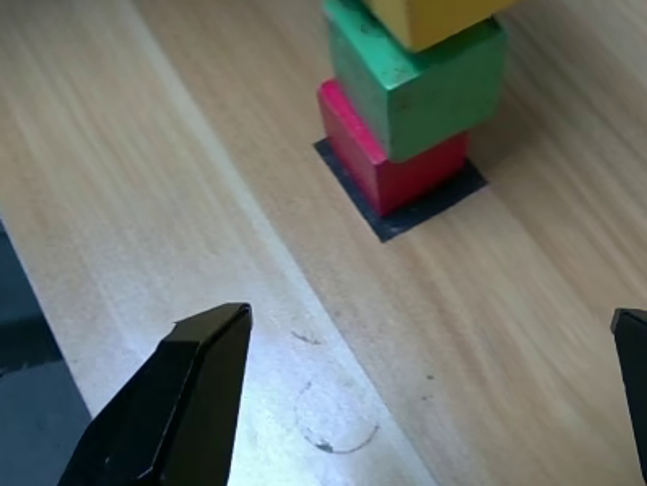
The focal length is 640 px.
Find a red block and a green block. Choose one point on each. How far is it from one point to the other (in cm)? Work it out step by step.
Red block: at (389, 184), depth: about 22.8 cm
Green block: at (421, 98), depth: about 18.9 cm
Difference in the image plane: about 2.1 cm
Depth difference = 22.8 - 18.9 = 3.9 cm
Distance = sqrt(difference in the image plane^2 + depth difference^2) = sqrt(2.1^2 + 3.9^2) = 4.4 cm
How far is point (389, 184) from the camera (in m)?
0.228
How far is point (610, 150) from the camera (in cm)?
25.1
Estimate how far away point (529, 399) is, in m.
0.219
